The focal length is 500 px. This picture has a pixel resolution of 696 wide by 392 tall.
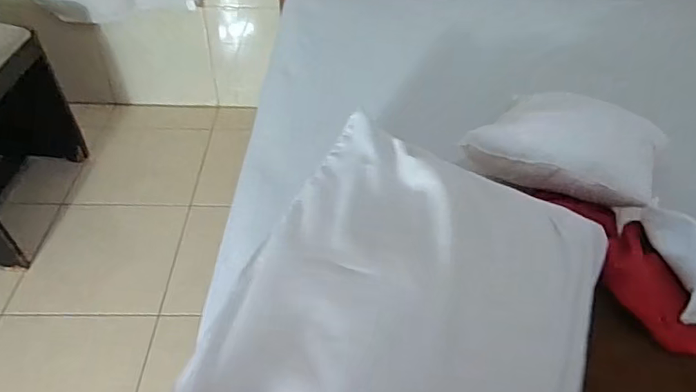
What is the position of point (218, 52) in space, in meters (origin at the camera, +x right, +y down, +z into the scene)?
(-0.491, -0.543, 1.897)

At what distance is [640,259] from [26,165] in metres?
1.72

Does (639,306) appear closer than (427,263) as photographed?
No

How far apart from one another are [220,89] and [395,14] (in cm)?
85.1

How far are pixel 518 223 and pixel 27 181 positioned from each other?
1583mm

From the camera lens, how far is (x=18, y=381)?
49.10 inches

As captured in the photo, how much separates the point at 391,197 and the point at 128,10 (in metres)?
1.54

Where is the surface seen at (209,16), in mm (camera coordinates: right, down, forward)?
(-490, -634, 1772)

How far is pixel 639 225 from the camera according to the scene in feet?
2.31

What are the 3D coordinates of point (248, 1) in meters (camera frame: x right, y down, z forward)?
(-0.343, -0.676, 1.734)

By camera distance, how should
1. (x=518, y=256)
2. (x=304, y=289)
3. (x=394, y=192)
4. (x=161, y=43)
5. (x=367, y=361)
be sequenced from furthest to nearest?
(x=161, y=43) > (x=394, y=192) > (x=518, y=256) > (x=304, y=289) > (x=367, y=361)

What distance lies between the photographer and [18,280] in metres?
1.41

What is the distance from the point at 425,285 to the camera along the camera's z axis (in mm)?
496

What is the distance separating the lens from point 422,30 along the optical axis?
1.46 meters

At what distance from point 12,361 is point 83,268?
30.8 cm

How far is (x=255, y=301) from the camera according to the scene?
51.1 centimetres

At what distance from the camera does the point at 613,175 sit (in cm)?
72.5

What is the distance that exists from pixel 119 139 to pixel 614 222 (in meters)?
1.70

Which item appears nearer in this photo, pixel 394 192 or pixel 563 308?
pixel 563 308

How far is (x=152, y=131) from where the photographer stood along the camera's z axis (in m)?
1.91

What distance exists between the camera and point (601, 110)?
2.663ft

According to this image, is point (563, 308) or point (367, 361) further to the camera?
point (563, 308)

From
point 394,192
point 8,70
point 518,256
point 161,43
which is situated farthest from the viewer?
point 161,43
